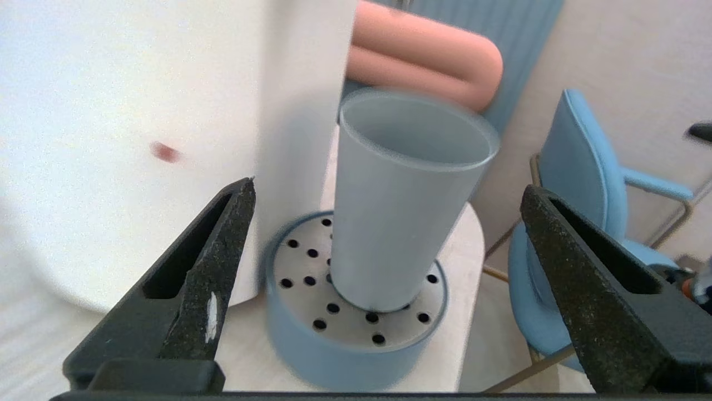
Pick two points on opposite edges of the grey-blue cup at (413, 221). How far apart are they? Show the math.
Real size ~ 13.2 cm
Edges: (409, 302), (421, 95)
Size in pixels = sqrt((421 - 409)**2 + (302 - 95)**2) = 207 px
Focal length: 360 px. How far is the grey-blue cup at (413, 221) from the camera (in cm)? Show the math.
Distance = focal length * real size / size in pixels = 360 * 13.2 / 207 = 23.0 cm
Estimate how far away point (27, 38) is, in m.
0.14
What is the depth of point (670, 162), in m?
1.09
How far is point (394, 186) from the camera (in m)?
0.17
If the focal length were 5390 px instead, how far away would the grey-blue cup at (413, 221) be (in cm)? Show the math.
Distance = focal length * real size / size in pixels = 5390 * 13.2 / 207 = 343.7 cm
